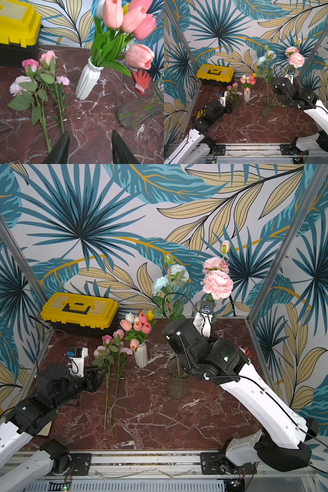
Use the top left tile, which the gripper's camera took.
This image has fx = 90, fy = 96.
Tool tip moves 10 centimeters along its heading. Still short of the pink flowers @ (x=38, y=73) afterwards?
Yes.
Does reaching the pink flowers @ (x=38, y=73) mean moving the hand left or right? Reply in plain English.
Looks like left.
